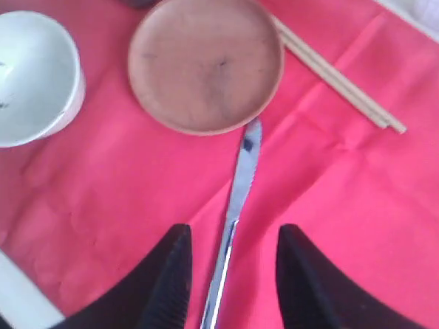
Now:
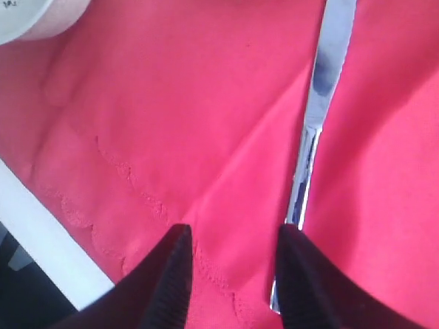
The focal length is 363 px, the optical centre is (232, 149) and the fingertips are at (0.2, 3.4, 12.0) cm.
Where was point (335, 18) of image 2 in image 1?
[247, 154]
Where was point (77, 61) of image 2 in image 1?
[58, 157]
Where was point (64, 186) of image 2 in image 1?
[37, 250]
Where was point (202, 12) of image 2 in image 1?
[161, 138]
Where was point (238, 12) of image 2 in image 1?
[185, 143]
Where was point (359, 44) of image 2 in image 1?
[261, 172]
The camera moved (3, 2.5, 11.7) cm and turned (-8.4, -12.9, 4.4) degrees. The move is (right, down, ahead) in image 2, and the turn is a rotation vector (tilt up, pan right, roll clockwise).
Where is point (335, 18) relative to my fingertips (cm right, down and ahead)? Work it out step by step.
In image 1: (247, 154)
Lens distortion: small
With the camera's turn undone = (247, 154) rotated by (8.4, 12.9, -4.4) degrees = (330, 95)
Shift in y = 95 - 18 = 77 px
Pixels from centre = 95 - 149 = -54 px
Depth = (focal length * move down - pixels from centre * move ahead) / shift = (363 * 2.5 - (-54) * 11.7) / 77 = (907.5 - (-631.8)) / 77 = 1539.3 / 77 = 20.0 cm
Right of the camera = (x - centre x) * depth / focal length = (335 - 232) * 20.0 / 363 = 5.7 cm
Down from the camera = (y - centre y) * depth / focal length = (18 - 149) * 20.0 / 363 = -7.2 cm
Offset = (right, down, depth) - fingertips = (5.7, -7.2, 20.0) - (0.2, 3.4, 12.0) = (5.5, -10.6, 8.0) cm
If I closed now, would that point be between the fingertips? no
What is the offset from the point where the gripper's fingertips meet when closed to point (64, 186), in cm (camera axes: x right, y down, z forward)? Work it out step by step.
In image 1: (37, 250)
Lens distortion: small
With the camera's turn undone = (37, 250) rotated by (8.4, 12.9, -4.4) degrees = (142, 198)
Shift in x = 142 - 64 = 78 px
Pixels from centre = 142 - 232 = -90 px
Depth = (focal length * move right - pixels from centre * move ahead) / shift = (363 * 3 - (-90) * 11.7) / 78 = (1089 - (-1053)) / 78 = 2142 / 78 = 27.5 cm
Right of the camera: about -12.5 cm
Down from the camera: about 2.7 cm
Offset = (right, down, depth) - fingertips = (-12.5, 2.7, 27.5) - (0.2, 3.4, 12.0) = (-12.7, -0.7, 15.5) cm
If I closed now, would that point be between the fingertips? no
